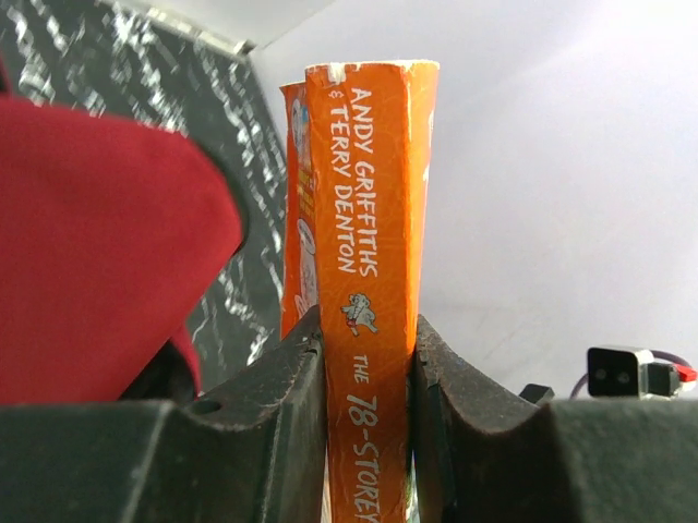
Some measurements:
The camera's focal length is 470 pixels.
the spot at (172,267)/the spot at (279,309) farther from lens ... spot at (279,309)
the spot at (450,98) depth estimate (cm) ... 68
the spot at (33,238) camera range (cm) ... 28
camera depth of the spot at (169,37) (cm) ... 61
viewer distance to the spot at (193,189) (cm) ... 30
